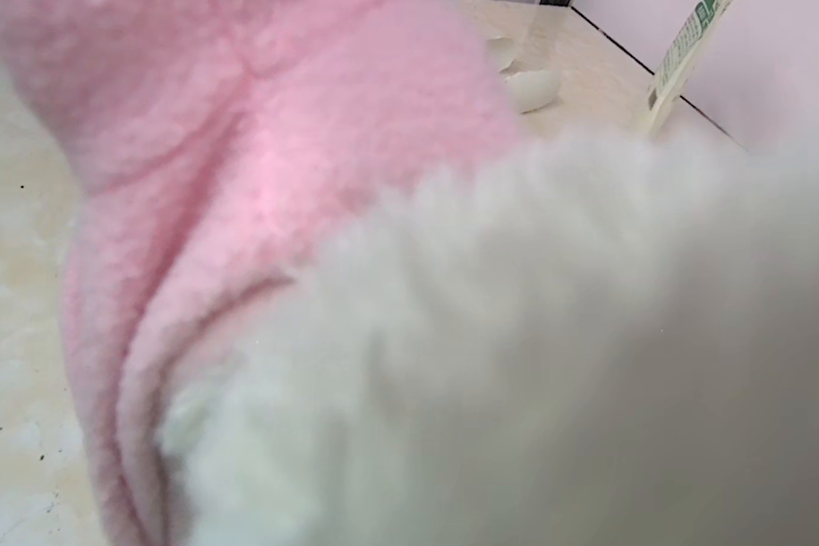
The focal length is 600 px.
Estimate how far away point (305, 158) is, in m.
0.06
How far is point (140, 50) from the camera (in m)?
0.06
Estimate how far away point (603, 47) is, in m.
0.73
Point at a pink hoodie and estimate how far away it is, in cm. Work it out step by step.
Location: (247, 65)
Opposite edges: (76, 233), (507, 101)
Size in pixels = √((507 - 76)² + (233 - 101)²) = 451 px
Physical size ≈ 5.1 cm
Depth = focal length × physical size / size in pixels = 600 × 5.1 / 451 = 6.8 cm
